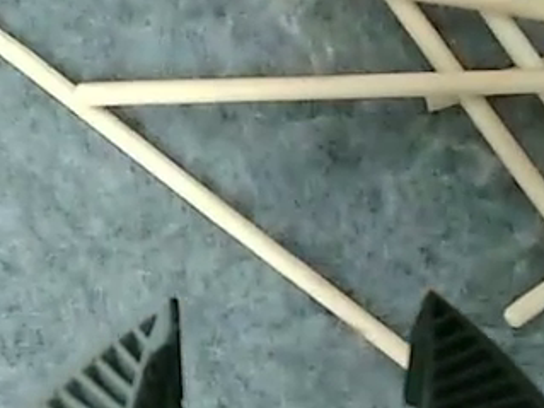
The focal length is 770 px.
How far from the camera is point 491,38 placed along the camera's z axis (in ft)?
0.63

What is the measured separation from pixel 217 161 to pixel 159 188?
0.053 feet

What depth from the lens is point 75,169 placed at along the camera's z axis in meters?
0.19

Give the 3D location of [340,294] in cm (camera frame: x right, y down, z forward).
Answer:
(1.7, 2.3, 19.2)

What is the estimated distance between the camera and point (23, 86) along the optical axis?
0.634ft

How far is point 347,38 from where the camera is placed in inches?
7.56

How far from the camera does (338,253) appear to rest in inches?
7.65

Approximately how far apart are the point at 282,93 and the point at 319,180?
24 millimetres

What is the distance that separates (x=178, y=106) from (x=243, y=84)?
1.7 cm

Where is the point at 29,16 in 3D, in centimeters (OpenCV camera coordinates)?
(-6.0, -4.6, 19.3)

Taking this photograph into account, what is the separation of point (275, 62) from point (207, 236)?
47 mm

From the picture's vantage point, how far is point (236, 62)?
19.3cm

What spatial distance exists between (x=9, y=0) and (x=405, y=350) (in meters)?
0.13

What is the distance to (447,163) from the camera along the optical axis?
0.19m

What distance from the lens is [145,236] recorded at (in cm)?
19.5

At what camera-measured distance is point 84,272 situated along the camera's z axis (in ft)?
0.64

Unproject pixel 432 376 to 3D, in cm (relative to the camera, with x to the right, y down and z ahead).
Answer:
(2.3, 2.5, 11.0)

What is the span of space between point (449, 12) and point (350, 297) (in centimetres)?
7.5
